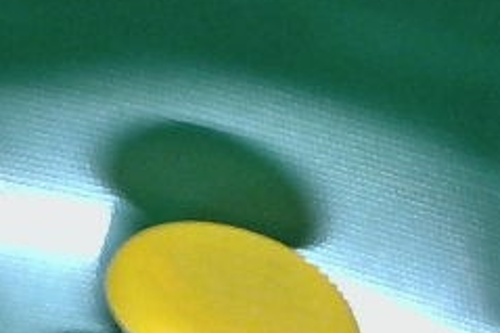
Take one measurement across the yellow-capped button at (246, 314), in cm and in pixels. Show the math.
Real span ≈ 3.7 cm
Opposite edges: (107, 297), (356, 328)
Span in pixels = √((356 - 107)² + (328 - 297)²) = 251 px
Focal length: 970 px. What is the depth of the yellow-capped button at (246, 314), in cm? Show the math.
Depth = focal length × real span / span in pixels = 970 × 3.7 / 251 = 14.3 cm
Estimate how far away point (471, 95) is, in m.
0.15
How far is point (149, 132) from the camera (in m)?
0.15
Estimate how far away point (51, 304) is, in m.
0.16
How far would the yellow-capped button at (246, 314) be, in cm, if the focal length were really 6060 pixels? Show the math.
Depth = focal length × real span / span in pixels = 6060 × 3.7 / 251 = 89.3 cm
